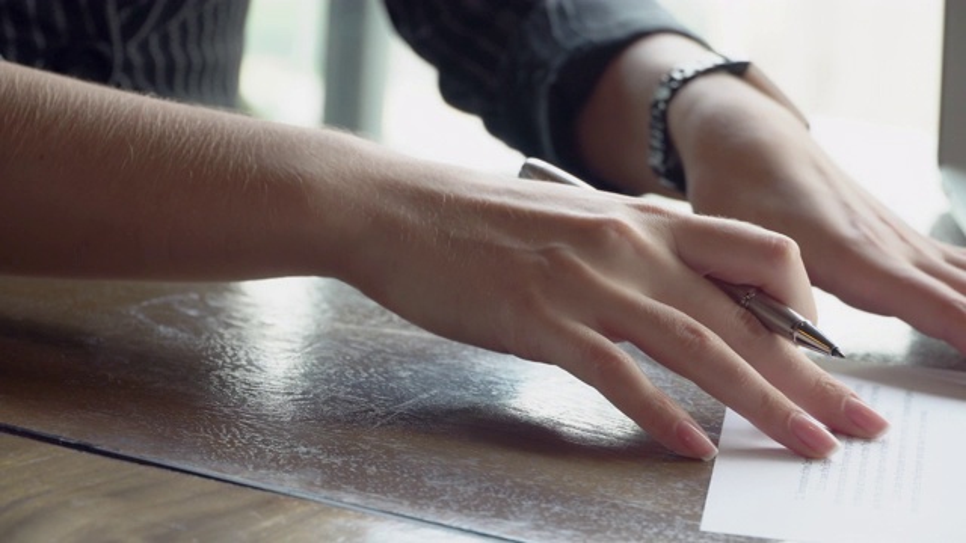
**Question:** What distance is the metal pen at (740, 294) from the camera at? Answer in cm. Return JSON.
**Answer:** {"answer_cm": 73.9}

